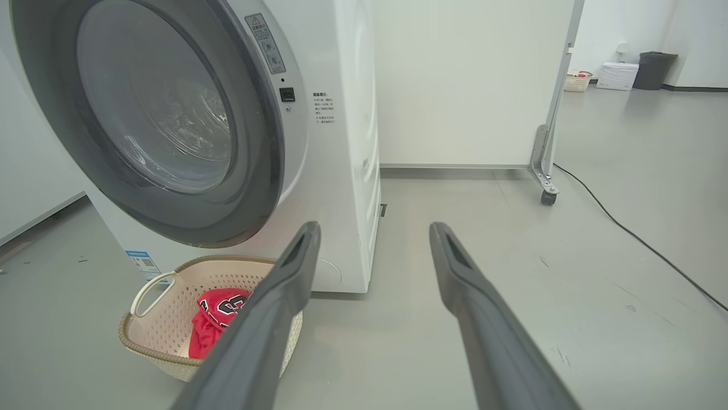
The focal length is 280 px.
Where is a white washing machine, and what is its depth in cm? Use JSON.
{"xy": [206, 97], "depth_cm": 45.1}
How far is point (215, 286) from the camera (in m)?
0.605
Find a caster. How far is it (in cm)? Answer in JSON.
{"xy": [547, 197], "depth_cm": 91.3}
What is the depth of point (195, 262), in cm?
58.1
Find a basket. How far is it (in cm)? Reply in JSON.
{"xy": [155, 331], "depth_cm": 50.6}
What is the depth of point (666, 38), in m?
2.443
